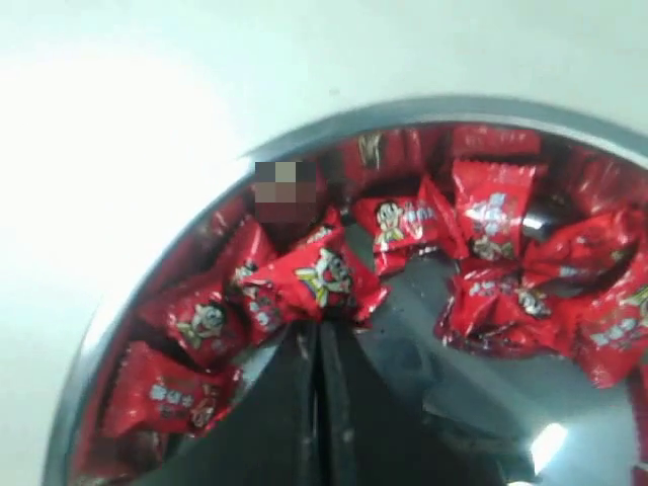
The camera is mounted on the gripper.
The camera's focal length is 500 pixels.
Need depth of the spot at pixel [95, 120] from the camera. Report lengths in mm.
203 millimetres
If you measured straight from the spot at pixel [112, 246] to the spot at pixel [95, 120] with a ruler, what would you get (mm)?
53 millimetres
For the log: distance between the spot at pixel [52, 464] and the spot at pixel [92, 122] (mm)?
127 millimetres
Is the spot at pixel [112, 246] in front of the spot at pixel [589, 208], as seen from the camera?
nope
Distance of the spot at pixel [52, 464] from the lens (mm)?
137 millimetres
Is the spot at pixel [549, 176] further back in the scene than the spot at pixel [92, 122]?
nope
